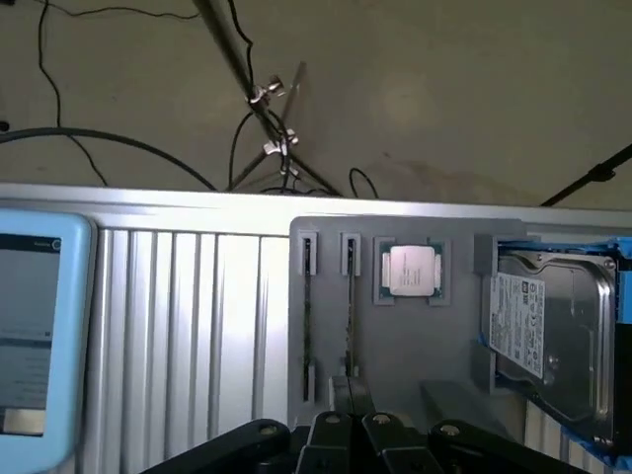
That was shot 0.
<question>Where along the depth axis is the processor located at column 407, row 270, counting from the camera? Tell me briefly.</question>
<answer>Roughly 325 millimetres.</answer>
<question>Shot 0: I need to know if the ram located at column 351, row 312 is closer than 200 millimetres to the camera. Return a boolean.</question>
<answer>false</answer>
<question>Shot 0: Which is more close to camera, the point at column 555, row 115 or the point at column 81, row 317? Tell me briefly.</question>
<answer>It's the point at column 81, row 317.</answer>
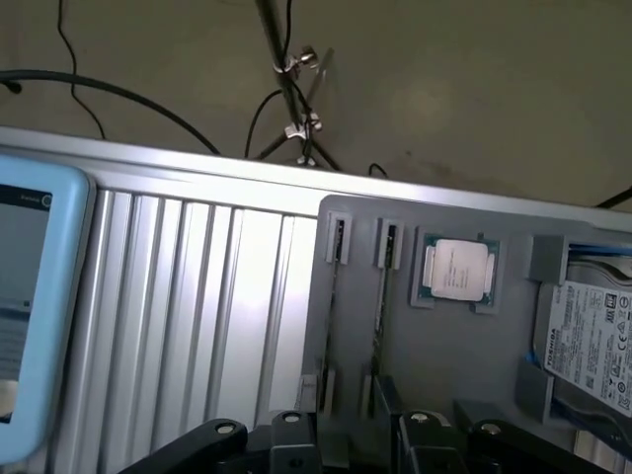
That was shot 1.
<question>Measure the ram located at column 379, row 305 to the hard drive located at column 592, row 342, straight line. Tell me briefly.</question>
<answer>Somewhere around 130 millimetres.</answer>
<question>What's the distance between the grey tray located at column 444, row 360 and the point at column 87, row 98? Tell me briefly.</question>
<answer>Roughly 1267 millimetres.</answer>
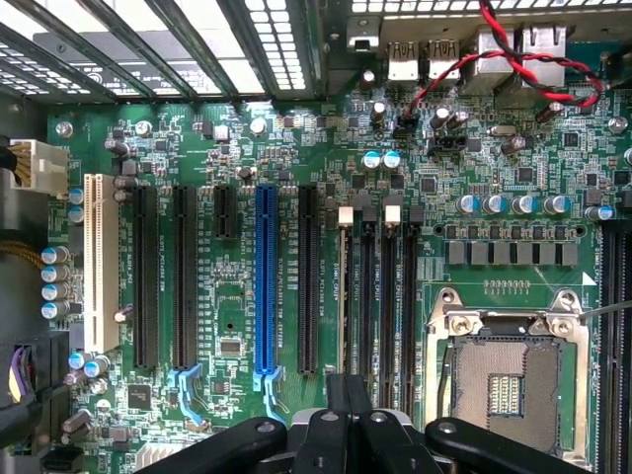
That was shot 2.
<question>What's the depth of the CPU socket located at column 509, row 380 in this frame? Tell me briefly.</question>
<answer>About 187 millimetres from the camera.</answer>
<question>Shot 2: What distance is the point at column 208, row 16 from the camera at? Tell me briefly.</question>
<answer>The point at column 208, row 16 sits about 121 millimetres away.</answer>
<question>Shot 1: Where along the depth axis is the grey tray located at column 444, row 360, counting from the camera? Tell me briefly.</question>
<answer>Estimated at 289 millimetres.</answer>
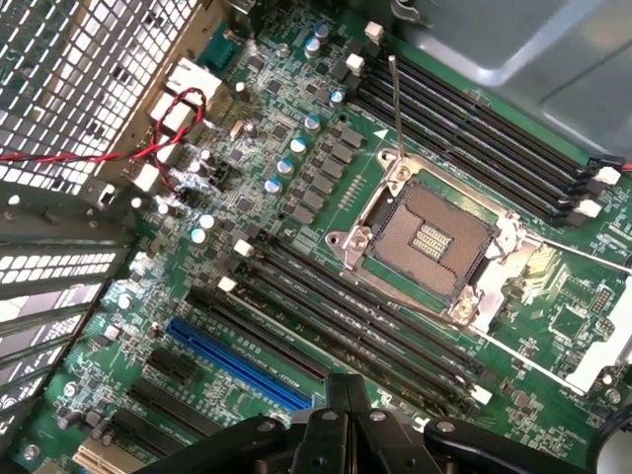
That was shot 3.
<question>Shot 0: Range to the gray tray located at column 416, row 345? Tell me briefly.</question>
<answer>339 millimetres, roughly.</answer>
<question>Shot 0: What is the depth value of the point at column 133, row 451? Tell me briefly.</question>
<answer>That's 347 millimetres.</answer>
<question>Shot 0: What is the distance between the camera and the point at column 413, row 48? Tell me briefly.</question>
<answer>Roughly 1194 millimetres.</answer>
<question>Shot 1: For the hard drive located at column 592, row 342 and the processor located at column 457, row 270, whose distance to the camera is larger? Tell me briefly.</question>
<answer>The processor sits farther back.</answer>
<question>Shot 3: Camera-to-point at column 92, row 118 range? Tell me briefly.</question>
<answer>I'd estimate 165 millimetres.</answer>
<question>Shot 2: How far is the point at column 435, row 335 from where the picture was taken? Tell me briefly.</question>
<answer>Its depth is about 188 millimetres.</answer>
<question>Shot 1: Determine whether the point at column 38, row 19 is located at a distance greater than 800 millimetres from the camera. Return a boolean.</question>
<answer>true</answer>
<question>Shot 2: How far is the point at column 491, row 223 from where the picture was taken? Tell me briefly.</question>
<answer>187 millimetres.</answer>
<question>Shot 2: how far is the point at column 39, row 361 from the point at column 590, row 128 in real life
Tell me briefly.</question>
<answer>Approximately 283 millimetres.</answer>
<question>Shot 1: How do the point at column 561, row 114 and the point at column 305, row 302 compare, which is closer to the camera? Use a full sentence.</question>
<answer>It looks like the point at column 305, row 302 is nearer.</answer>
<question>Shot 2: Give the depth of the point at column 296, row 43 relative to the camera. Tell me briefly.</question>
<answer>136 millimetres from the camera.</answer>
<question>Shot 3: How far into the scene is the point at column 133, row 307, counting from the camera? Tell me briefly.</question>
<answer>Roughly 223 millimetres from the viewpoint.</answer>
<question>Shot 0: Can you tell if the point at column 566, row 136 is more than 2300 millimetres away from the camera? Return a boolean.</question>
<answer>false</answer>
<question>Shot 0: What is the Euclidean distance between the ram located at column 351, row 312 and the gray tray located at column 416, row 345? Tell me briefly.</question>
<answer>About 65 millimetres, straight-line.</answer>
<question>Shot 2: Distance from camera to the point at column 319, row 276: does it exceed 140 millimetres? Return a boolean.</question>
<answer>true</answer>
